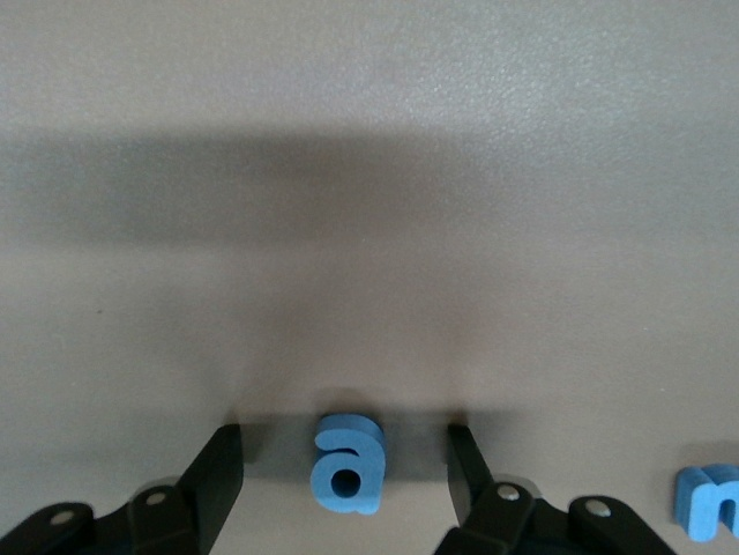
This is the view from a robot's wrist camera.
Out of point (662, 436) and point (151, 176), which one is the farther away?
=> Point (662, 436) is the more distant one.
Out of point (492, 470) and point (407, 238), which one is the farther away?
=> Point (492, 470) is the more distant one.
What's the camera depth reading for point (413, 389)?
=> It's about 14.2 cm away.
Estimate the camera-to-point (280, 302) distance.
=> Roughly 13.4 cm from the viewpoint.
